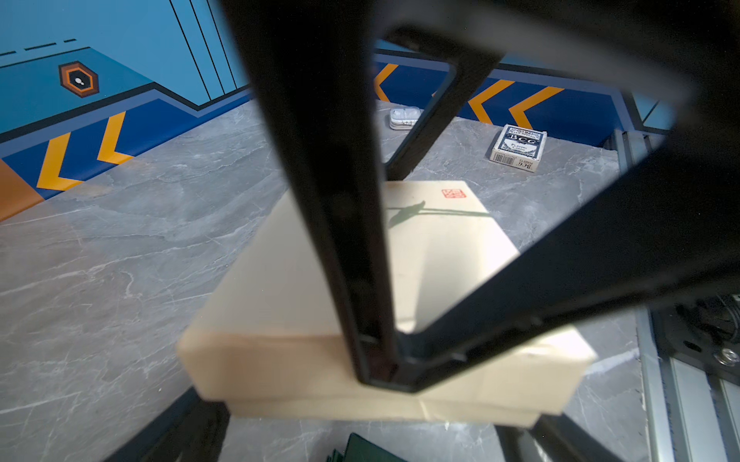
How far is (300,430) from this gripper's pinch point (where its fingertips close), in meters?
0.137

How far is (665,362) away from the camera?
0.213 m

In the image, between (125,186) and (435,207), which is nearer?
(435,207)

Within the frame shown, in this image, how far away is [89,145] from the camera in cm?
43.4

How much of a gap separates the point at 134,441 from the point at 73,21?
0.592 metres

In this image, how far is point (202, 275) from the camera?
282 mm

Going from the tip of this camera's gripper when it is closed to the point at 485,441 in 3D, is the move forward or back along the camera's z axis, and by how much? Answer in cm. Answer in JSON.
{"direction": "forward", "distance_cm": 8.6}

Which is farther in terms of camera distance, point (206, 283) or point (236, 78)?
point (236, 78)

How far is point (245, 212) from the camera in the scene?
0.348 meters

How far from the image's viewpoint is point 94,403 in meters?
0.203

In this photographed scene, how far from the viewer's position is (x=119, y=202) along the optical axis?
37.1 cm

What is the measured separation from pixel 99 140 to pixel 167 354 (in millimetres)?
427

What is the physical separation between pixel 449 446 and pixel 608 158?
0.463 m

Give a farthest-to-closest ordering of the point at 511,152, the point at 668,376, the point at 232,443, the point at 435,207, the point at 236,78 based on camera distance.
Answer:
the point at 236,78, the point at 511,152, the point at 668,376, the point at 232,443, the point at 435,207

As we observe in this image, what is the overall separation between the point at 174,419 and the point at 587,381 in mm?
274

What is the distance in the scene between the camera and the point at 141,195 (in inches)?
14.98

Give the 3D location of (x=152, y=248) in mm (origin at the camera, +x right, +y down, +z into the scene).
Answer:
(-251, 25, 311)

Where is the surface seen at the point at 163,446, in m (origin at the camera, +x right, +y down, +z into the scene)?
(-0.046, 0.048, 0.061)

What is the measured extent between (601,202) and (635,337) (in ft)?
0.978

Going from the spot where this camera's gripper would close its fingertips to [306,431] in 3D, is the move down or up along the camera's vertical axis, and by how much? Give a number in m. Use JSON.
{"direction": "down", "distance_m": 0.089}

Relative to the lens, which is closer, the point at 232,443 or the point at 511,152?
the point at 232,443

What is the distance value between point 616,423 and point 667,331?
0.104m

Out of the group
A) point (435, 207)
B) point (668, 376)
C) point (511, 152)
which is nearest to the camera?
point (435, 207)

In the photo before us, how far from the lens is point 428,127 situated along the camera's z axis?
0.115 m

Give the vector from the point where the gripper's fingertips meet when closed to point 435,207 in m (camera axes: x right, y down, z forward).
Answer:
(0.029, -0.058, 0.009)

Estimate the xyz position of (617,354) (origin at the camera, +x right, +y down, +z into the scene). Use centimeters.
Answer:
(21.4, 10.1, 21.7)

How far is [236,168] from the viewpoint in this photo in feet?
1.379
